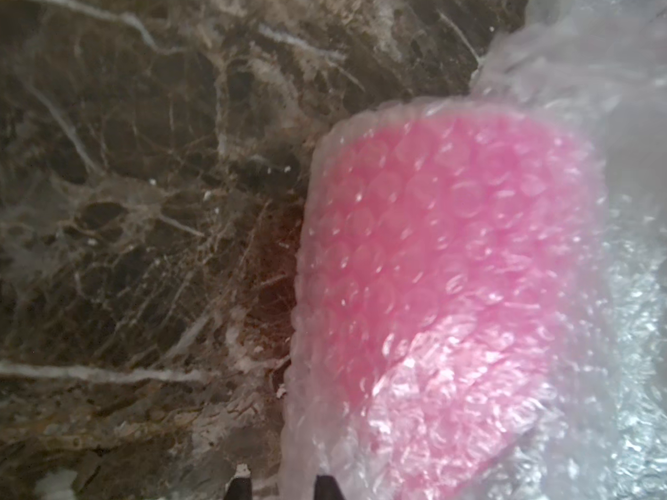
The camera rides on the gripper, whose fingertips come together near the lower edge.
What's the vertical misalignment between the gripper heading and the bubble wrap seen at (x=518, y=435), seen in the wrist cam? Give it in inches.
0.1 in up
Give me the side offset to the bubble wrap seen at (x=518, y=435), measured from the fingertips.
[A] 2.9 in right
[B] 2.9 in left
[A] 2.9 in right
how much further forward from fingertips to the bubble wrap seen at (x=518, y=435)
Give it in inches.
0.7 in
